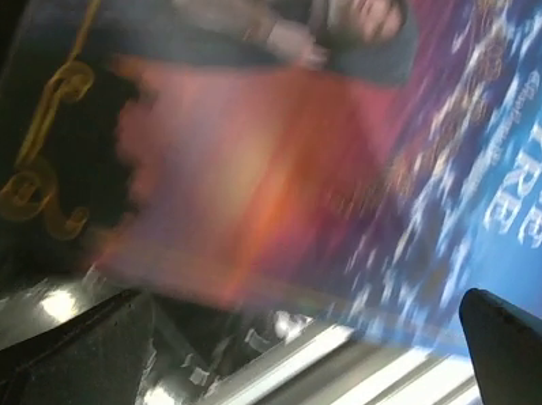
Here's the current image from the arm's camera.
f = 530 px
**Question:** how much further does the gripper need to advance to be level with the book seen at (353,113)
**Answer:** 3.0 cm from the fingertips.

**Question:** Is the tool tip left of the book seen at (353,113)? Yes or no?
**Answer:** yes

